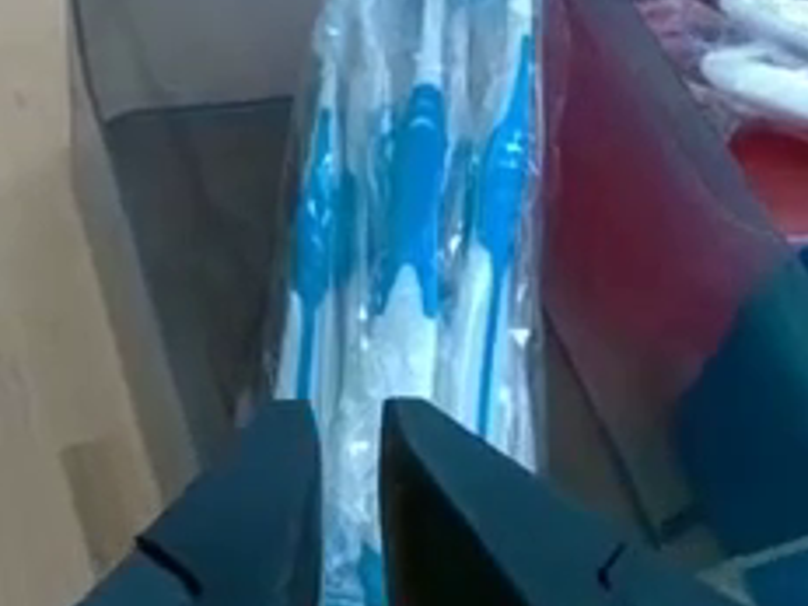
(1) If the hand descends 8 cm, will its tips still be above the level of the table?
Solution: Yep
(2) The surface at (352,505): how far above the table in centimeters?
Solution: 4.5 cm
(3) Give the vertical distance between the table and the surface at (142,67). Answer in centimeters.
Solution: 1.8 cm
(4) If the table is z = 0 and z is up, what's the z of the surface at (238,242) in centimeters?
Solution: 0.0 cm
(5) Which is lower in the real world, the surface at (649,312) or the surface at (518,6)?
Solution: The surface at (649,312)
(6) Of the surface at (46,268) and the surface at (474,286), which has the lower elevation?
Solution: The surface at (46,268)
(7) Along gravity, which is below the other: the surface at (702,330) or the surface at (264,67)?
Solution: The surface at (264,67)
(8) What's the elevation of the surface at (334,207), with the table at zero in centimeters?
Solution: 4.7 cm
